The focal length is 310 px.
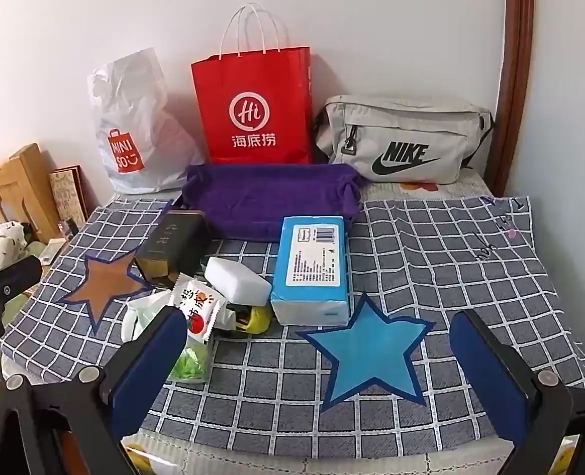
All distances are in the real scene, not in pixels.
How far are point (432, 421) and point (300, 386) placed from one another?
0.152m

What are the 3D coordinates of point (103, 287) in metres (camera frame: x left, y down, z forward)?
(0.322, 0.089, 0.452)

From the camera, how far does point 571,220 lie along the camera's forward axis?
42.0cm

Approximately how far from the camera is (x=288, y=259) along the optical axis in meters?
0.399

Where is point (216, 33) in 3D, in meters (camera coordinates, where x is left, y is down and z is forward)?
(0.187, -0.466, 0.588)

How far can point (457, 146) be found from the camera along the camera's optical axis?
561 mm

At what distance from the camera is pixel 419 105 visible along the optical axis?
56.4 centimetres

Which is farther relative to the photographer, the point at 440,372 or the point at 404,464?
the point at 440,372

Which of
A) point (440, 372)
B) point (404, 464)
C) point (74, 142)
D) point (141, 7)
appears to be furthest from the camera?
point (74, 142)

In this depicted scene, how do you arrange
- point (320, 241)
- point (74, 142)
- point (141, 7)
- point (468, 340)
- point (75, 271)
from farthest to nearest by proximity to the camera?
point (74, 142), point (141, 7), point (75, 271), point (320, 241), point (468, 340)

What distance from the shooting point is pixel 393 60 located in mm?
593

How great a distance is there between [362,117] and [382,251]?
11.12 inches

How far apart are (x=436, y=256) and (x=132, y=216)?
1.975 feet

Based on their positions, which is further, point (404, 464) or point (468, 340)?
point (404, 464)

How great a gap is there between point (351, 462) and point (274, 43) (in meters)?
0.754

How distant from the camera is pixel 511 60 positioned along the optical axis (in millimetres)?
504

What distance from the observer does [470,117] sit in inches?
21.41

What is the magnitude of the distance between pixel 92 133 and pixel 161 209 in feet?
1.494

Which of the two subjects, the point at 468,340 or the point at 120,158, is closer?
the point at 468,340

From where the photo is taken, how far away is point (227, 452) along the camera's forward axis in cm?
26.2

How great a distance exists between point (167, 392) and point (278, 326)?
0.166 meters

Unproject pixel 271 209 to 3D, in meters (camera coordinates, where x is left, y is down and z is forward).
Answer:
(0.040, -0.052, 0.581)

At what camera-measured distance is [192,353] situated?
33.2 cm
